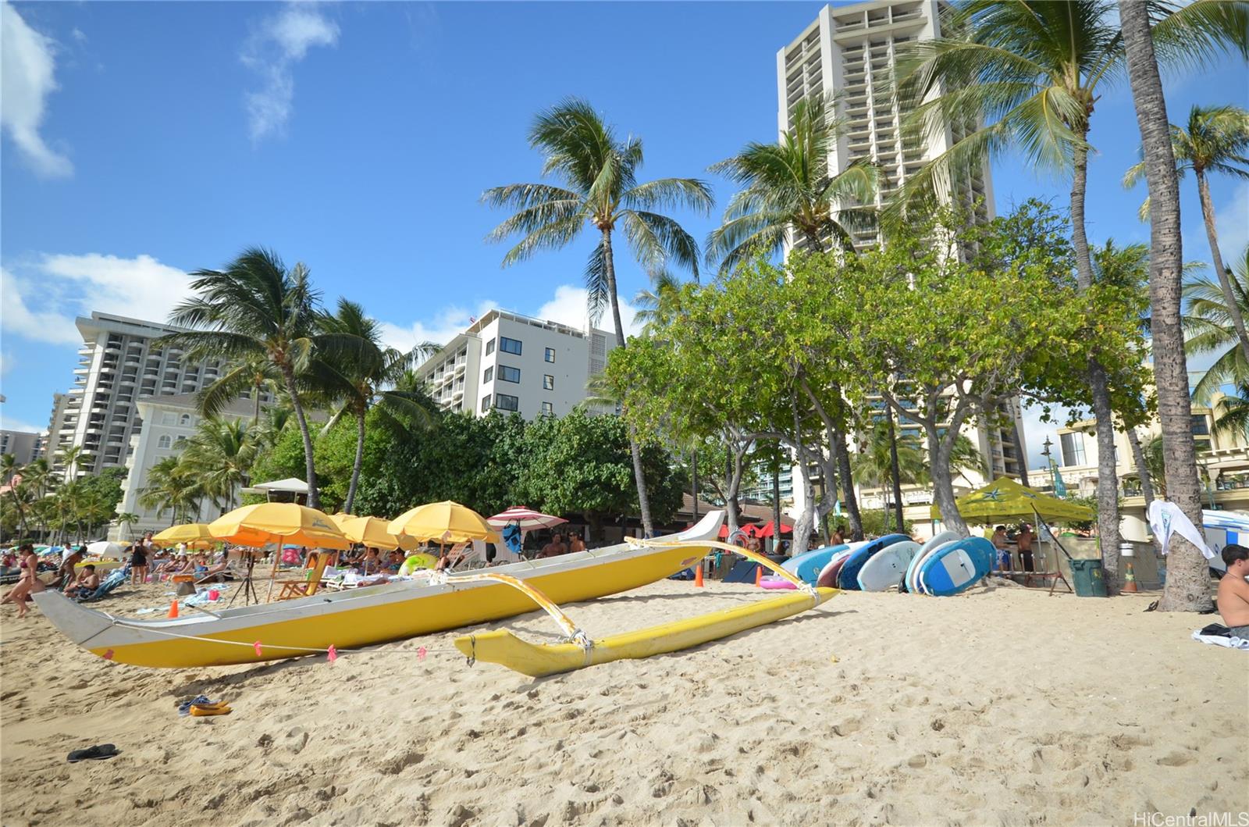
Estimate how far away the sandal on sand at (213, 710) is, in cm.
609.4
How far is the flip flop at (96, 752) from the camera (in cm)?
498.8
